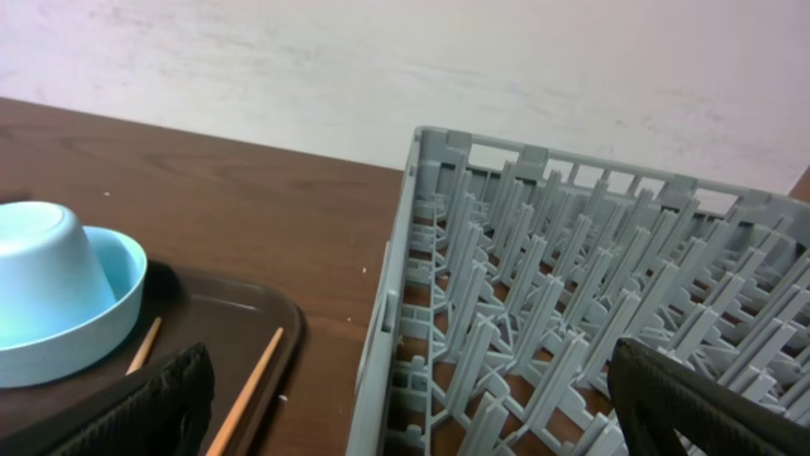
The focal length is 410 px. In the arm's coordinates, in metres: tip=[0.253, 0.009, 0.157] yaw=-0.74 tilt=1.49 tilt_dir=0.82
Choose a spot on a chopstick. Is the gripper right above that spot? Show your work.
Chopstick: at (225, 431)
Where the gripper would land: below the image
Gap right in the image: about -0.082 m
Gap up in the image: about 0.082 m
Image right, in the arm's axes = (cos(yaw), sin(yaw)) = (cos(-0.74), sin(-0.74)) = (0.738, -0.674)
Image up, in the arm's axes = (-sin(yaw), cos(yaw)) = (0.674, 0.738)
Move = gap right * image right + gap up * image up = -0.082 * (0.738, -0.674) + 0.082 * (0.674, 0.738) = (-0.005, 0.116) m
Target = tip + move = (0.253, 0.009) + (-0.005, 0.116) = (0.248, 0.125) m
Distance to move = sqrt((-0.005)^2 + 0.116^2) = 0.116 m
Lined up (within 0.02 m)? 0.116 >= 0.02, so no
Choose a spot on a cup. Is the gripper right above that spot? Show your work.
Cup: at (55, 285)
Where the gripper would land: below the image
Gap right in the image: about -0.189 m
Gap up in the image: about 0.121 m
Image right, in the arm's axes = (cos(yaw), sin(yaw)) = (cos(-0.74), sin(-0.74)) = (0.738, -0.674)
Image up, in the arm's axes = (-sin(yaw), cos(yaw)) = (0.674, 0.738)
Move = gap right * image right + gap up * image up = -0.189 * (0.738, -0.674) + 0.121 * (0.674, 0.738) = (-0.058, 0.217) m
Target = tip + move = (0.253, 0.009) + (-0.058, 0.217) = (0.195, 0.226) m
Distance to move = sqrt((-0.058)^2 + 0.217^2) = 0.225 m
Lined up (within 0.02 m)? 0.225 >= 0.02, so no
